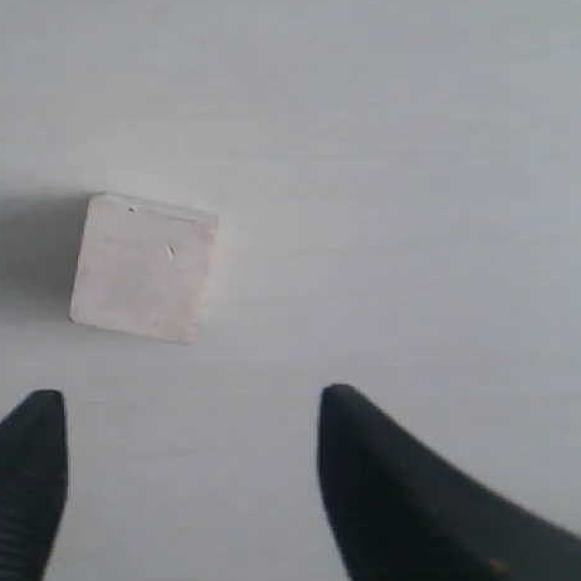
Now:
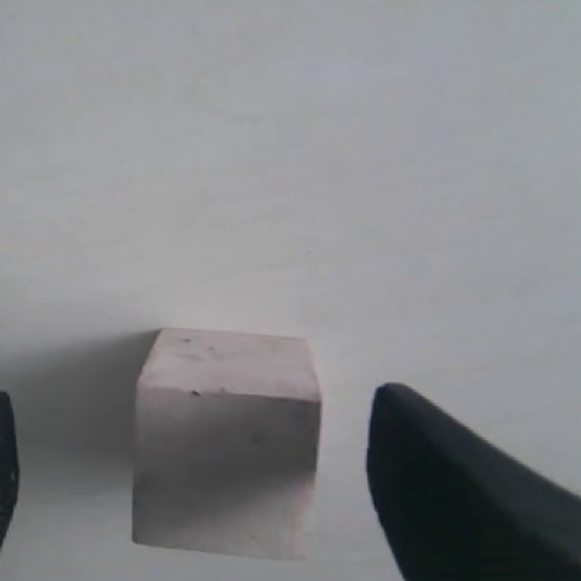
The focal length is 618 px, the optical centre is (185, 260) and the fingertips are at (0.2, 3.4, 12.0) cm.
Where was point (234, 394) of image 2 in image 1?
[158, 214]
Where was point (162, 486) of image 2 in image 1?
[97, 278]
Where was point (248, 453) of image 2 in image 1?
[162, 260]
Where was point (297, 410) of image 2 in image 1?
[201, 230]
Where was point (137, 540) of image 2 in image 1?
[72, 318]
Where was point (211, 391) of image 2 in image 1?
[143, 210]
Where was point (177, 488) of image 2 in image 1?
[108, 281]
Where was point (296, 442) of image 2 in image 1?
[197, 253]
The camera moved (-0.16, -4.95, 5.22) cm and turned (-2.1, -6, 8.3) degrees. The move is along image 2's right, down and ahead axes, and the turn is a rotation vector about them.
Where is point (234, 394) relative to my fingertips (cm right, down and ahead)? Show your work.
Match in image 1: (158, 214)
Lens distortion: small
Corrected for the turn = (158, 214) rotated by (2.1, 6, -8.3) degrees = (215, 191)
Parallax in y = 191 - 394 = -203 px
Pixels from centre = 191 - 260 = -69 px
Depth = (focal length * move down - pixels from centre * move ahead) / parallax = (618 * (-4.95) - (-69) * 5.22) / (-203) = (-3059.1 - (-360.18)) / (-203) = -2698.92 / (-203) = 13.3 cm
Right of the camera = (x - centre x) * depth / focal length = (234 - 185) * 13.3 / 618 = 1.1 cm
Down from the camera = (y - centre y) * depth / focal length = (394 - 260) * 13.3 / 618 = 2.9 cm
From the fingertips = (right, down, depth) - fingertips = (1.1, 2.9, 13.3) - (0.2, 3.4, 12.0) = (0.9, -0.5, 1.3) cm
Would the fingertips close on that exact spot? maybe
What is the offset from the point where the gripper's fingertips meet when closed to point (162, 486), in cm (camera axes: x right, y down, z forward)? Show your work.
Match in image 1: (97, 278)
Lens distortion: small
Corrected for the turn = (97, 278) rotated by (2.1, 6, -8.3) degrees = (164, 263)
Parallax in y = 263 - 486 = -223 px
Pixels from centre = 263 - 260 = 3 px
Depth = (focal length * move down - pixels from centre * move ahead) / parallax = (618 * (-4.95) - 3 * 5.22) / (-223) = (-3059.1 - 15.66) / (-223) = -3074.76 / (-223) = 13.8 cm
Right of the camera = (x - centre x) * depth / focal length = (162 - 185) * 13.8 / 618 = -0.5 cm
Down from the camera = (y - centre y) * depth / focal length = (486 - 260) * 13.8 / 618 = 5.0 cm
From the fingertips = (right, down, depth) - fingertips = (-0.5, 5.0, 13.8) - (0.2, 3.4, 12.0) = (-0.7, 1.6, 1.8) cm
Would the fingertips close on that exact spot? no
